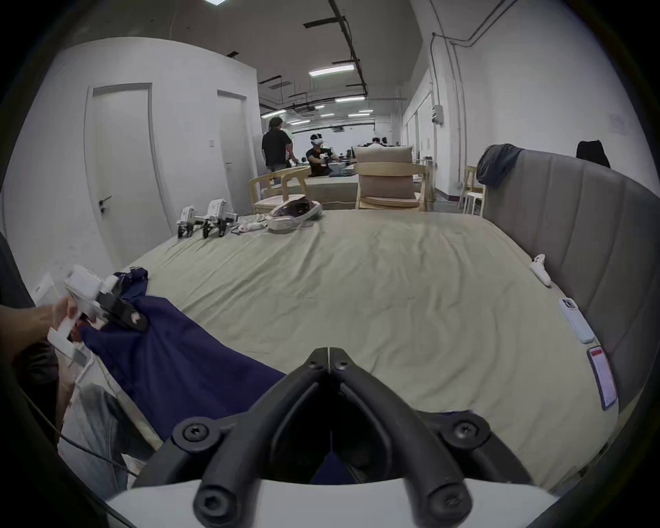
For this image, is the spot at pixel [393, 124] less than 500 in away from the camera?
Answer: yes
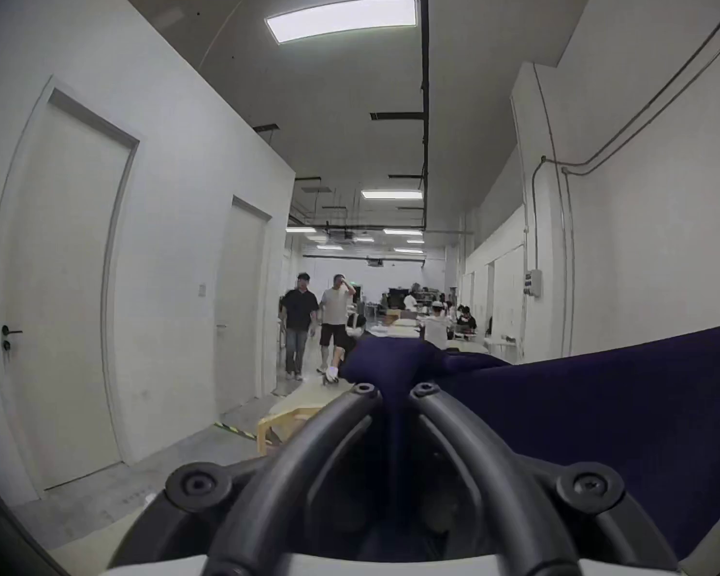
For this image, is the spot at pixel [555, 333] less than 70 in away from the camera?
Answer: no
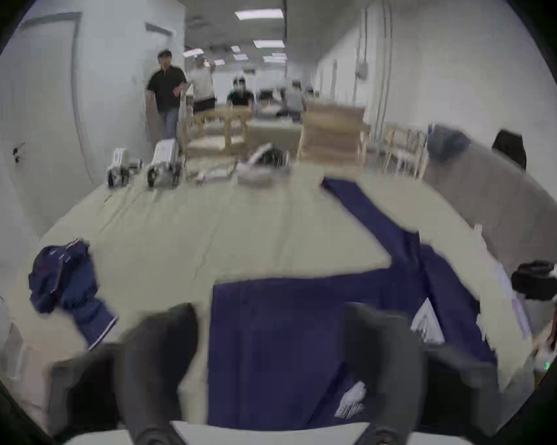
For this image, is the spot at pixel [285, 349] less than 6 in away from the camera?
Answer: no
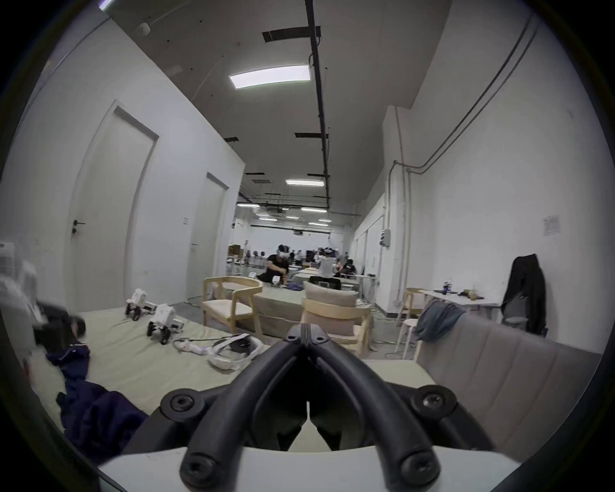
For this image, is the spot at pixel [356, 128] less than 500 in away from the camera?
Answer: yes
